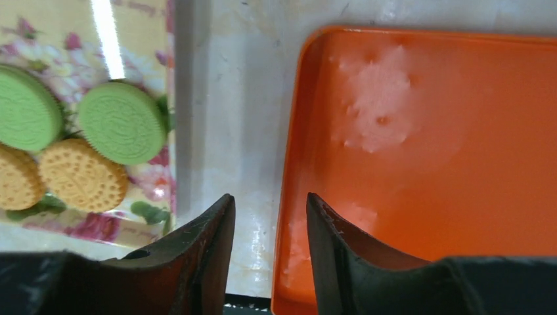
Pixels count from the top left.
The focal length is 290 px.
Between the green cookie at 121,116 and the orange cookie at 84,178, which object is the farther one from the gripper's fingertips?
[a] the green cookie
[b] the orange cookie
b
What direction should the gripper shift laterally to get closer to the floral tray at 82,42?
[a] right
[b] left
b
Would the fingertips stop short of being level with the floral tray at 82,42 if the gripper moved 2cm the way it points?
[a] Yes
[b] No
a
Which way, up or down in the image, would the green cookie at 121,116 have to slide to end up at the floral tray at 82,42?
[a] up
[b] down
a
